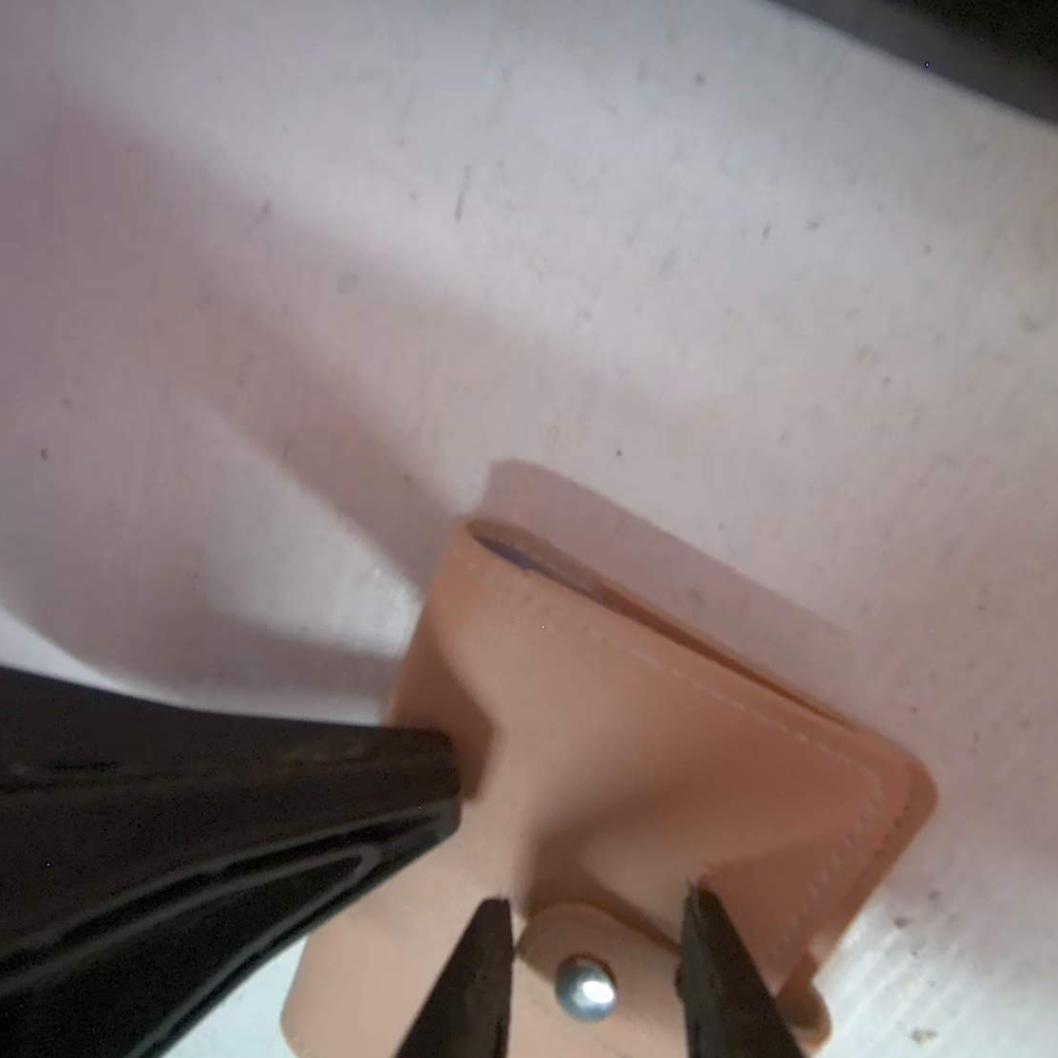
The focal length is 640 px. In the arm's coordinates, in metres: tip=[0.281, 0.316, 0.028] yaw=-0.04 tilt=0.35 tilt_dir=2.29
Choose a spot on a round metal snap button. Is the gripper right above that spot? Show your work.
Round metal snap button: at (586, 987)
Going straight down, the gripper lands at: (617, 896)
Error right in the image ~ -0.003 m
Error up in the image ~ -0.009 m
Image right, in the arm's axes = (cos(yaw), sin(yaw)) = (cos(-0.04), sin(-0.04)) = (0.999, -0.040)
Image up, in the arm's axes = (-sin(yaw), cos(yaw)) = (0.040, 0.999)
Move = error right * image right + error up * image up = -0.003 * (0.999, -0.040) + (-0.009) * (0.040, 0.999) = (-0.003, -0.009) m
Target = tip + move = (0.281, 0.316) + (-0.003, -0.009) = (0.278, 0.307) m
Distance to move = sqrt((-0.003)**2 + (-0.009)**2) = 0.009 m
Lined up (within 0.02 m)? 0.009 < 0.02, so yes
